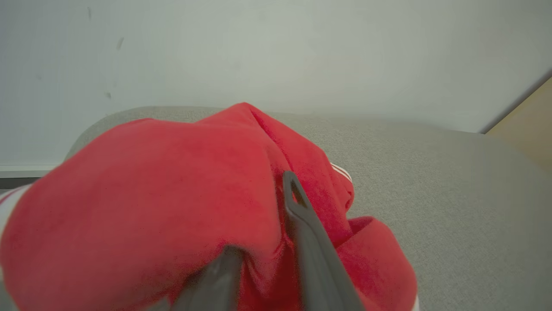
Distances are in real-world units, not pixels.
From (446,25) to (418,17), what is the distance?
64 millimetres

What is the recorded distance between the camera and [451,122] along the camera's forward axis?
1.951 ft

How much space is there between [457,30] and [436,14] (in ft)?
0.222

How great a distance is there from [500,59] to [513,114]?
0.618 feet

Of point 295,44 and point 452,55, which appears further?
point 452,55

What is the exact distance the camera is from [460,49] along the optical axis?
1.326 feet

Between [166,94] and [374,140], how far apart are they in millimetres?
352

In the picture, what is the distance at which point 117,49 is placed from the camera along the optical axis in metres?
0.303

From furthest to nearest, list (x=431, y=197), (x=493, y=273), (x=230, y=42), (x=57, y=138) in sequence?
(x=57, y=138)
(x=230, y=42)
(x=431, y=197)
(x=493, y=273)

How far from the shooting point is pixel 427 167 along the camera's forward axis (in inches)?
9.47

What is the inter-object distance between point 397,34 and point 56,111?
2.030ft

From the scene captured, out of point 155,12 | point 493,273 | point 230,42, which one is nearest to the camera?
point 493,273

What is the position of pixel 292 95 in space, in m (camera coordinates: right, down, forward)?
(0.030, -0.157, 0.434)

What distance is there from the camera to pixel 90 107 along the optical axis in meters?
0.360

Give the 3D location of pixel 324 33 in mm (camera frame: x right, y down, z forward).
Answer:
(77, -231, 347)

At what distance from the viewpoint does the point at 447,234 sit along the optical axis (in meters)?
0.178

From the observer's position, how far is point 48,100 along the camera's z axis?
33.4cm

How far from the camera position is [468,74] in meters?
0.460

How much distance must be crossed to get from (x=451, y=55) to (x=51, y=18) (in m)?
0.674

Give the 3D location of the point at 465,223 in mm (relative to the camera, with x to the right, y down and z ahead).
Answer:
(177, 49, 194)

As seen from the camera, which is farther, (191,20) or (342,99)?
(342,99)

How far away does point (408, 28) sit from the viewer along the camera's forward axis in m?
0.360

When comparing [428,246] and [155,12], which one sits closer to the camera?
[428,246]
